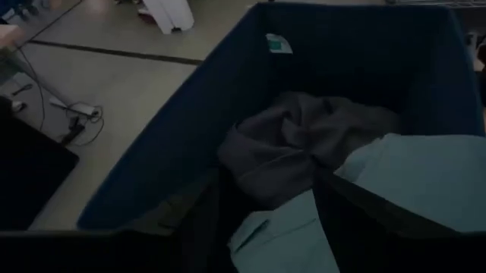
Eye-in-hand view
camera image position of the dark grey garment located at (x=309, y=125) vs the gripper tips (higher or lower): Higher.
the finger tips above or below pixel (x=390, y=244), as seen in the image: Above.
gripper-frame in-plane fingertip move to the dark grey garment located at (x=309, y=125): 7.1cm right and 3.5cm down.
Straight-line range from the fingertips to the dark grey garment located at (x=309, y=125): 21.8cm.
